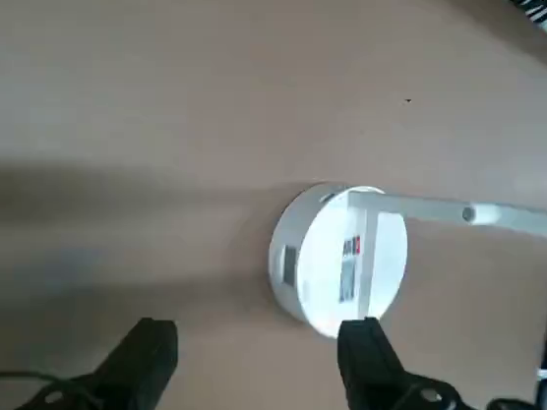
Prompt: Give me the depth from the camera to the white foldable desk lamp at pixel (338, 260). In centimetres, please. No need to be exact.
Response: 28 centimetres.

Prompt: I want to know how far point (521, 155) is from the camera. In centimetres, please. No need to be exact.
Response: 49 centimetres.

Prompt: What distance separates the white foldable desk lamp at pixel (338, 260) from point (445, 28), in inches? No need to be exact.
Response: 10 inches.

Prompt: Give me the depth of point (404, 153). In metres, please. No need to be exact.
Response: 0.36 metres.

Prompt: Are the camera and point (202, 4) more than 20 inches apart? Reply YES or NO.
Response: NO.

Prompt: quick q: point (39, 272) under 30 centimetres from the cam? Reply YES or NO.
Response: YES.

